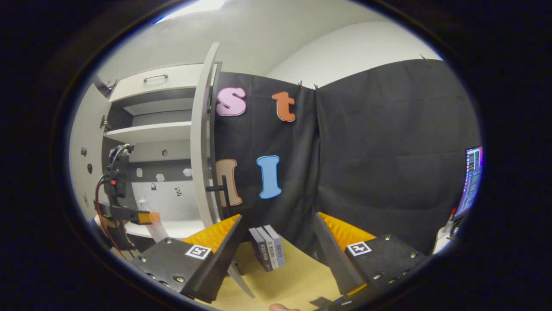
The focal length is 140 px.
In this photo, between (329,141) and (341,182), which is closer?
(341,182)

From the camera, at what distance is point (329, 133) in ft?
2.820

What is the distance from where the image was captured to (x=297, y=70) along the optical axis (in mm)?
1486

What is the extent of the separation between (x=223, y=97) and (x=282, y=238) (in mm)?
1088

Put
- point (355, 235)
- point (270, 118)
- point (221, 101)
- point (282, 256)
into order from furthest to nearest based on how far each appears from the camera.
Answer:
point (270, 118) > point (221, 101) > point (282, 256) > point (355, 235)

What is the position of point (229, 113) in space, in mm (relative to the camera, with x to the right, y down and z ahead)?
(-277, -306, 755)

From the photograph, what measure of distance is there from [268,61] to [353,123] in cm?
212.7

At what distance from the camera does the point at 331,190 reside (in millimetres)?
818

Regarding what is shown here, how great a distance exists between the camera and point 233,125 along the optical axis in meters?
0.778

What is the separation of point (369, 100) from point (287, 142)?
2.017 ft

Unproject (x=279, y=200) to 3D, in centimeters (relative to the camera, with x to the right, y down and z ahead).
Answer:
(2.6, 31.6, 87.1)

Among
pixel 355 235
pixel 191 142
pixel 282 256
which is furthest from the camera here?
pixel 282 256

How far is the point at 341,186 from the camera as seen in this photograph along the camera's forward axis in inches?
29.48

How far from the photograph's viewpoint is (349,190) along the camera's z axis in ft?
2.298

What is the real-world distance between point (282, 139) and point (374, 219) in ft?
2.622

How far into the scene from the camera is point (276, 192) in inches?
33.76

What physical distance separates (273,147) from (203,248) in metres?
0.808

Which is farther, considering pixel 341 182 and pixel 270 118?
pixel 270 118

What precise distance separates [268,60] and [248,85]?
66.32 inches

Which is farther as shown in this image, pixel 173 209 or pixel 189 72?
pixel 173 209

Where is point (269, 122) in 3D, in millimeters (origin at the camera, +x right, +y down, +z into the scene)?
(-38, -258, 856)

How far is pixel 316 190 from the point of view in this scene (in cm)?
93.1

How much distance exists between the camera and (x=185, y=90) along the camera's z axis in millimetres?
371
